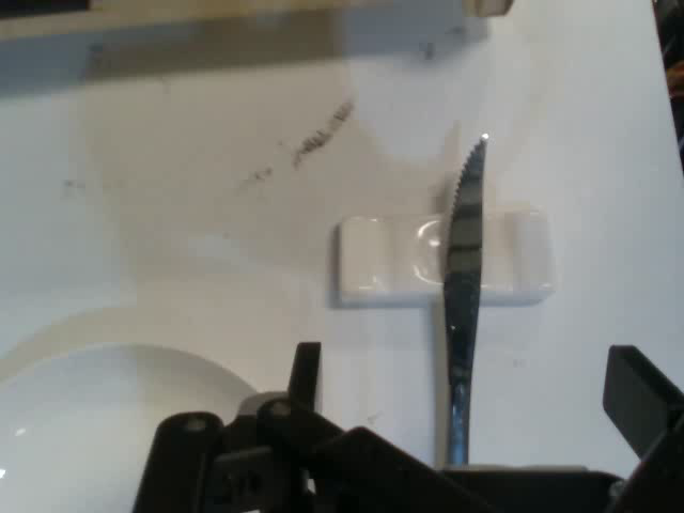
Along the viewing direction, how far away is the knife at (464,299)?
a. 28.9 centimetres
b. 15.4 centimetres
a. 28.9 centimetres

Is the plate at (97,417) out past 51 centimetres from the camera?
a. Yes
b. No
b. No

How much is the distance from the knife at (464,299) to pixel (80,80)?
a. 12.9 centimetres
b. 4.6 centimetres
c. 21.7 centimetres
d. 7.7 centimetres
c. 21.7 centimetres

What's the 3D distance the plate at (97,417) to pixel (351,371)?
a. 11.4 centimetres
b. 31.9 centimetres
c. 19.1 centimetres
a. 11.4 centimetres

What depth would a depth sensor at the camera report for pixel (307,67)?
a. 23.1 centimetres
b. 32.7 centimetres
b. 32.7 centimetres

